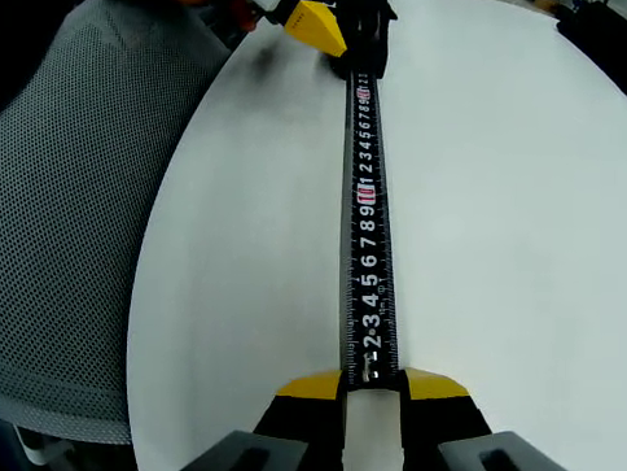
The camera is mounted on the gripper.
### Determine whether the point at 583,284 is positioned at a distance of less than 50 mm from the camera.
No

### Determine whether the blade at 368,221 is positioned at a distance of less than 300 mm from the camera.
Yes

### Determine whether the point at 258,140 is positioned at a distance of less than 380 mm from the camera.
Yes

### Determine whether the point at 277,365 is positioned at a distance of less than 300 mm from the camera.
Yes

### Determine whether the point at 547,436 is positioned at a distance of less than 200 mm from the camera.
Yes

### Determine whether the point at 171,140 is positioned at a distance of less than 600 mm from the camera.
Yes

